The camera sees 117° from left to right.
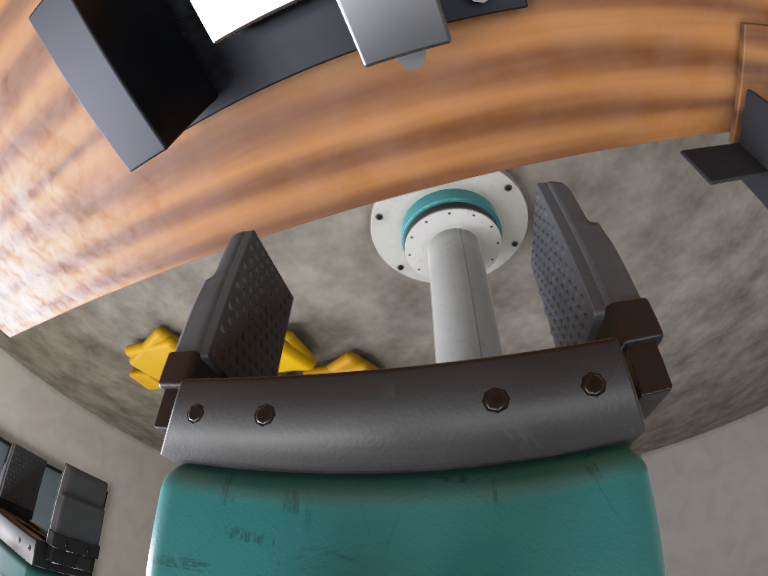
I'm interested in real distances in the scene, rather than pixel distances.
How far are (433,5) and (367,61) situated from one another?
3.8cm

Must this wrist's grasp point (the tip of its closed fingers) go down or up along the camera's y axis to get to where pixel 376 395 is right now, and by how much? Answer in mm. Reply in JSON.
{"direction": "down", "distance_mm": 34}

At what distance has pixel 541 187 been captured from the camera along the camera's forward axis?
106 millimetres

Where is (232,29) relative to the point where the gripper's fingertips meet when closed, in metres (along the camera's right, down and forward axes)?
(-0.086, -0.124, 0.027)

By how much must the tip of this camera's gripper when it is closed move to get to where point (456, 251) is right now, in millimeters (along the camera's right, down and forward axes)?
(200, -89, 922)

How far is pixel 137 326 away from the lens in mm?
1837

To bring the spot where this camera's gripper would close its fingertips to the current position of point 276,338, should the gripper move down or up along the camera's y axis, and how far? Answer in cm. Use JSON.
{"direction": "down", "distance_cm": 3.3}

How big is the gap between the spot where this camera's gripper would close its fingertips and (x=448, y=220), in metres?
1.003

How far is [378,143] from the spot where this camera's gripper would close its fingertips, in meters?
0.172

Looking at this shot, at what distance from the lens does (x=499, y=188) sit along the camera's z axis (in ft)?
3.646

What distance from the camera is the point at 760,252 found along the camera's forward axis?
1.267m

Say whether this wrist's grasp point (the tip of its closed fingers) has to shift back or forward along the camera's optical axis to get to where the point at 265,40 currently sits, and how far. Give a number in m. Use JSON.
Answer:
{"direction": "forward", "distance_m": 0.065}

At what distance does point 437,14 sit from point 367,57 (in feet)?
0.116

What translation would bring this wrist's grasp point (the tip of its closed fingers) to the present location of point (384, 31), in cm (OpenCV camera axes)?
(-0.5, -9.1, 0.0)

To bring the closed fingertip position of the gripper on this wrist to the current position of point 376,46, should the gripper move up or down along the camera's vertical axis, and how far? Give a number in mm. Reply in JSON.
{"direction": "up", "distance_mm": 87}

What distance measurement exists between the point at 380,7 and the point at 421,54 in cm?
5.2

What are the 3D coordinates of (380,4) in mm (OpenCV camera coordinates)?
(-1, -114, 122)

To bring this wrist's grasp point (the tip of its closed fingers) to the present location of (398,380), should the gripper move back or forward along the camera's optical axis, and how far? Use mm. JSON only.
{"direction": "back", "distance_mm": 63}

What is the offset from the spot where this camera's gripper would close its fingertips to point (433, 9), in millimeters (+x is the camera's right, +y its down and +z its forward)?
(15, -98, -8)

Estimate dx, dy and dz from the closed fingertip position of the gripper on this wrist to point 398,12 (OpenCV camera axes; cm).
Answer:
(0.1, -9.7, -0.6)
